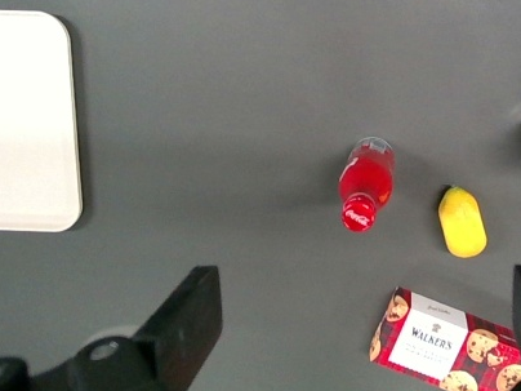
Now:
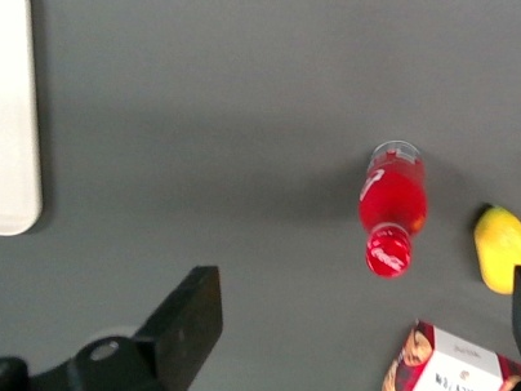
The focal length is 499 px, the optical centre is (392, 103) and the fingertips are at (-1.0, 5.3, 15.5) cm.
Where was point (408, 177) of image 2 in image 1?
[379, 163]
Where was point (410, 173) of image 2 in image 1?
[381, 160]
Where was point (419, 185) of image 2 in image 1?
[388, 169]
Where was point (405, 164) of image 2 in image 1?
[376, 154]
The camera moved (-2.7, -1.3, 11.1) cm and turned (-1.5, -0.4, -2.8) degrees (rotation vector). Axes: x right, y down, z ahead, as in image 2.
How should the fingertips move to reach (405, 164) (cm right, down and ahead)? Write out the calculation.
In image 1: (376, 154)
Lens distortion: small
With the camera's turn undone = (376, 154) rotated by (1.5, 0.4, 2.8) degrees = (377, 140)
Disparity in x = 377 - 405 = -28 px
Pixels from centre = 377 - 392 = -15 px
Depth = (focal length * move right - pixels from centre * move ahead) / disparity = (499 * (-2.7) - (-15) * 11.1) / (-28) = (-1347.3 - (-166.5)) / (-28) = -1180.8 / (-28) = 42.2 cm
Right of the camera = (x - centre x) * depth / focal length = (405 - 392) * 42.2 / 499 = 1.1 cm
Down from the camera = (y - centre y) * depth / focal length = (164 - 103) * 42.2 / 499 = 5.2 cm
From the fingertips = (right, down, depth) - fingertips = (1.1, 5.2, 42.2) - (-1.0, 5.3, 15.5) = (2.1, -0.1, 26.7) cm
Between the fingers? no
